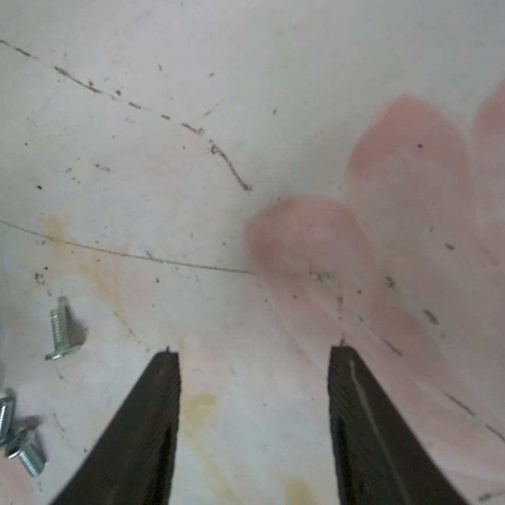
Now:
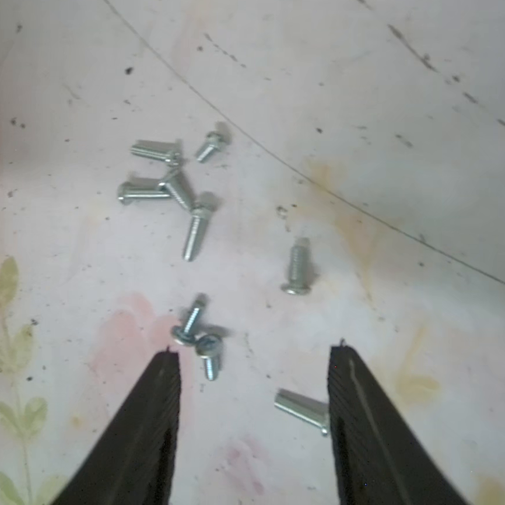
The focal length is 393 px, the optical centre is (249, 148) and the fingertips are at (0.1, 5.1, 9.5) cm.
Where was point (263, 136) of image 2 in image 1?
[2, 212]
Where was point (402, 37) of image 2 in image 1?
[67, 73]
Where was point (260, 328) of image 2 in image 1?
[63, 403]
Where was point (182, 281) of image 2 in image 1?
out of view
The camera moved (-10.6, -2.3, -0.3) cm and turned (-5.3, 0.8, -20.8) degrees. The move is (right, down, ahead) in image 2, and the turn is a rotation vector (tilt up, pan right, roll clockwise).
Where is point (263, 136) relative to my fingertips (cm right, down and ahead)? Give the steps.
Match in image 1: (2, 212)
Lens distortion: small
With the camera's turn undone = (2, 212) rotated by (5.3, -0.8, 20.8) degrees = (-6, 83)
Disparity in x = -6 − 263 = -269 px
Pixels from centre = -6 − 249 = -255 px
Depth = (focal length × move right − pixels from centre × move ahead) / disparity = (393 × (-10.6) − (-255) × (-0.3)) / (-269) = (-4165.8 − 76.5) / (-269) = -4242.3 / (-269) = 15.8 cm
Right of the camera = (x − centre x) × depth / focal length = (263 − 249) × 15.8 / 393 = 0.6 cm
Down from the camera = (y − centre y) × depth / focal length = (136 − 148) × 15.8 / 393 = -0.5 cm
From the fingertips = (right, down, depth) − fingertips = (0.6, -0.5, 15.8) − (0.1, 5.1, 9.5) = (0.5, -5.6, 6.3) cm
Between the fingers? no
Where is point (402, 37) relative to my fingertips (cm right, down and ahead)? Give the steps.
Match in image 1: (67, 73)
Lens distortion: small
With the camera's turn undone = (67, 73) rotated by (5.3, -0.8, 20.8) degrees = (101, -29)
Disparity in x = 101 − 402 = -301 px
Pixels from centre = 101 − 249 = -148 px
Depth = (focal length × move right − pixels from centre × move ahead) / disparity = (393 × (-10.6) − (-148) × (-0.3)) / (-301) = (-4165.8 − 44.4) / (-301) = -4210.2 / (-301) = 14.0 cm
Right of the camera ≈ 5.4 cm
Down from the camera ≈ -3.7 cm
From the fingertips = (right, down, depth) − fingertips = (5.4, -3.7, 14.0) − (0.1, 5.1, 9.5) = (5.3, -8.8, 4.5) cm
Between the fingers? no
